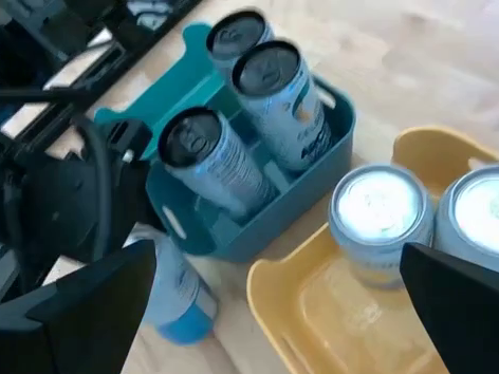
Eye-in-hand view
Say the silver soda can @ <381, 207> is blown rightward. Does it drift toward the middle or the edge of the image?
The edge
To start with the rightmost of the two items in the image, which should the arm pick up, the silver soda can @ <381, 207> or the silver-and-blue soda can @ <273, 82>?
The silver soda can
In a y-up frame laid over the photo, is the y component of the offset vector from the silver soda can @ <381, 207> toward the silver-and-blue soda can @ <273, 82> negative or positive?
Positive
